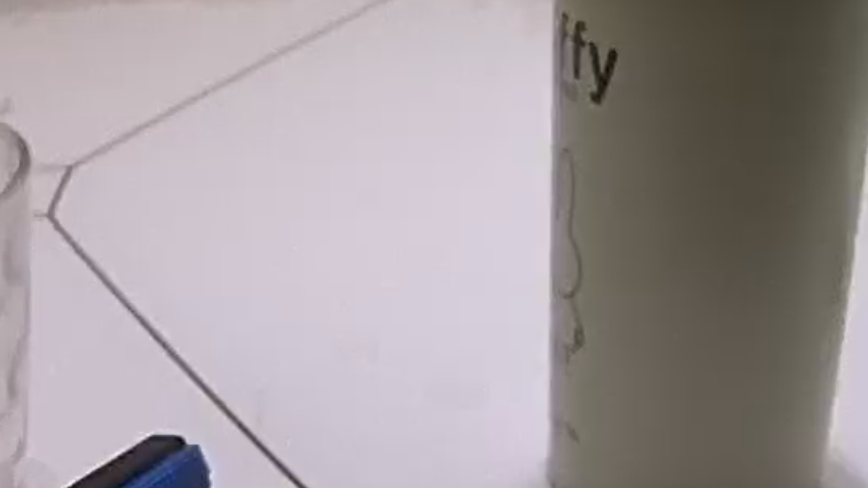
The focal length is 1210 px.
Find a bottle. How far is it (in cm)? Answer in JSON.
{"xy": [709, 153], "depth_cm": 22.9}
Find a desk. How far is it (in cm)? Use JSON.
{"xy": [348, 123], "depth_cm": 50.6}
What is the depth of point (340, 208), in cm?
42.7
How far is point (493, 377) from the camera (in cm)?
33.1
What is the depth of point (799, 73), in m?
0.225
